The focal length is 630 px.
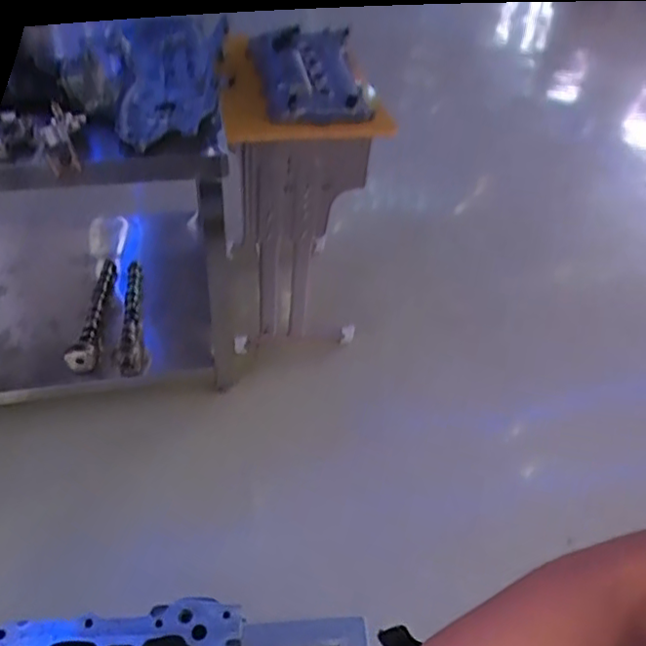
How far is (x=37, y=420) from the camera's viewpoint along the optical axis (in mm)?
1716

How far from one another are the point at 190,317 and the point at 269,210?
466 millimetres

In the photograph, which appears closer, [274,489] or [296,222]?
[296,222]

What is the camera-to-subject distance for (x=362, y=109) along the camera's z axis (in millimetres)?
1430

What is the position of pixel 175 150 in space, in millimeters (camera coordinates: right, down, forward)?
(-304, -355, 1303)

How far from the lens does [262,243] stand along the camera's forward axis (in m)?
1.62

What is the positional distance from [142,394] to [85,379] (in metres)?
0.18

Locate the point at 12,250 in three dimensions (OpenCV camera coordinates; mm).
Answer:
(-1005, -235, 2046)

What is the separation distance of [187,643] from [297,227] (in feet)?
3.71

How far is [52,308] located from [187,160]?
0.72 m

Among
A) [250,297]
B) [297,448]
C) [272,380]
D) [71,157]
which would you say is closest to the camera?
[71,157]

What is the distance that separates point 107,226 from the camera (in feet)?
7.02

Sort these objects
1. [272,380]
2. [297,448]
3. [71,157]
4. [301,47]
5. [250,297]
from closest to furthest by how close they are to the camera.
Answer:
1. [71,157]
2. [301,47]
3. [250,297]
4. [272,380]
5. [297,448]

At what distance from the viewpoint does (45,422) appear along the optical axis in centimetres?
172.5

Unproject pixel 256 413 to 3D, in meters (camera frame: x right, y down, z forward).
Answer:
(-0.208, 0.281, 1.973)

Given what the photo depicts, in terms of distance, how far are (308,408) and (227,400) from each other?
0.876 feet

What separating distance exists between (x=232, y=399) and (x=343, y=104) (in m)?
0.94

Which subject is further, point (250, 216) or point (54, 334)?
point (54, 334)

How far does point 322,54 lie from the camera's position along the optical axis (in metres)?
1.54

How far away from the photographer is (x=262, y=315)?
175.0 centimetres

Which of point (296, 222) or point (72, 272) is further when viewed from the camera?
point (72, 272)

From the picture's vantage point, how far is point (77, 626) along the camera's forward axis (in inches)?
23.41

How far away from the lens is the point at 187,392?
1.81m
